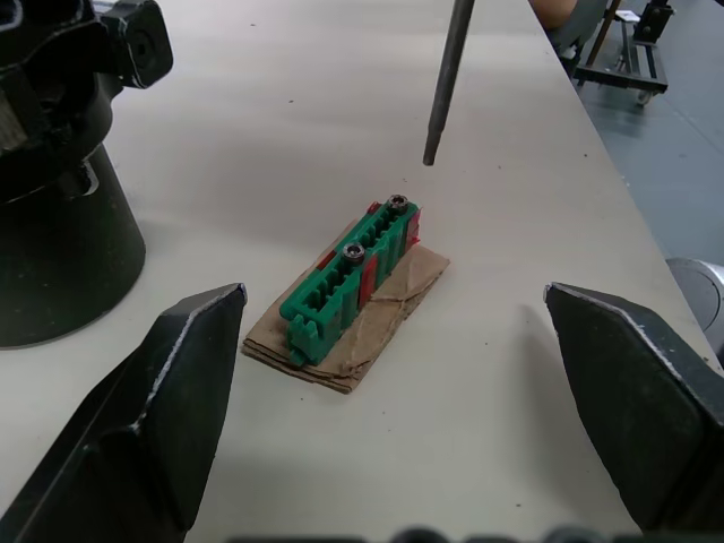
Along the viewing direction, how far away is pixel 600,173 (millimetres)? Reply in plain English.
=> Pixel 600,173 sits 155 mm from the camera.
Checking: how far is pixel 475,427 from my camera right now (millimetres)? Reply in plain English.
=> The depth at pixel 475,427 is 89 mm.
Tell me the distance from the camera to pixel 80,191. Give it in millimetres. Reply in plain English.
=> In this image, the depth of pixel 80,191 is roughly 85 mm.
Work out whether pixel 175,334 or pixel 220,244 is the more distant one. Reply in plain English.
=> Of the two, pixel 175,334 and pixel 220,244, the farther is pixel 220,244.
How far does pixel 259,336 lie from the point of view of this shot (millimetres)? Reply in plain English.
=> Pixel 259,336 has a depth from the camera of 101 mm.
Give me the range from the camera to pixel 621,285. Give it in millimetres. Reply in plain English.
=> Pixel 621,285 is at a depth of 117 mm.
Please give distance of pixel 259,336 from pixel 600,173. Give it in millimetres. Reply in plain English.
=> Measured in 3D, the distance from pixel 259,336 to pixel 600,173 is 129 mm.
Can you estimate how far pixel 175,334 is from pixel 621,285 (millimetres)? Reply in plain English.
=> Taking depth into account, pixel 621,285 and pixel 175,334 are 109 mm apart.
